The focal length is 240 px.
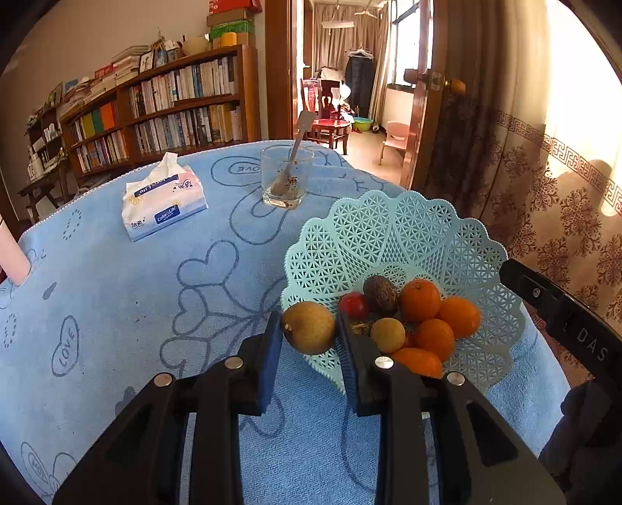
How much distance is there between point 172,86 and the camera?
883 millimetres

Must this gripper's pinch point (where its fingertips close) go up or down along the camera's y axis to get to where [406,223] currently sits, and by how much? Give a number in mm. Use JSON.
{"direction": "up", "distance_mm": 71}

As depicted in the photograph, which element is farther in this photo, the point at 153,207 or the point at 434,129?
the point at 434,129

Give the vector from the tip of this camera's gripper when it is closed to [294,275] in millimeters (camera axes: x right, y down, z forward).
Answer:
(-11, -19, 63)

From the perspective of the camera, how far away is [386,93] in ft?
11.18

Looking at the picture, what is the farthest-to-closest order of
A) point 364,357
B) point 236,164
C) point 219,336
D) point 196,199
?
point 236,164 > point 196,199 > point 219,336 > point 364,357

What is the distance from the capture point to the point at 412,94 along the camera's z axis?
259.3cm

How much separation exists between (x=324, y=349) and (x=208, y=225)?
248mm

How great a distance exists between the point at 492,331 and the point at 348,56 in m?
4.83

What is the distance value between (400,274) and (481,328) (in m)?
0.10

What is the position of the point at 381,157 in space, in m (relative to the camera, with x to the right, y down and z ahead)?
(0.880, -1.186, 2.601)

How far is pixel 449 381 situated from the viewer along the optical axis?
6.3 cm

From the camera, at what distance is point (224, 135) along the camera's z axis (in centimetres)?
108.3

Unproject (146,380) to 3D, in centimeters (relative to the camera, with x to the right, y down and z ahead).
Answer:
(-14.1, 10.9, 15.2)

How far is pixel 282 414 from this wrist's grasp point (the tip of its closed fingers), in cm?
8.5

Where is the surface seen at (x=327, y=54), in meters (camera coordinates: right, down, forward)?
(0.390, -4.036, 3.516)

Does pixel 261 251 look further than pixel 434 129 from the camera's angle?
No

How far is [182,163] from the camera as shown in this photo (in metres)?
0.39

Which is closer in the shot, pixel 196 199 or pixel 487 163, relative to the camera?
pixel 196 199

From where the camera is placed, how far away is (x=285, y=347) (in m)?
0.19

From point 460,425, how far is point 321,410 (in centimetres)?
13.1

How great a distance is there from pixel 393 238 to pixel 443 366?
0.14 m

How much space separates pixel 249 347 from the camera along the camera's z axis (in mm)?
90

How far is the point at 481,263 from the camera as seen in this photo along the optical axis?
0.646 feet

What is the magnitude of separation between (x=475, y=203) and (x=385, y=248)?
2.287 feet

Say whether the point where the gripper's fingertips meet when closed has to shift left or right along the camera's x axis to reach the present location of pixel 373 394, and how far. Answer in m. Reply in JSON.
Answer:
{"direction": "right", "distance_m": 0.022}

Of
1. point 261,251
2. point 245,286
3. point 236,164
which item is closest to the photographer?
point 245,286
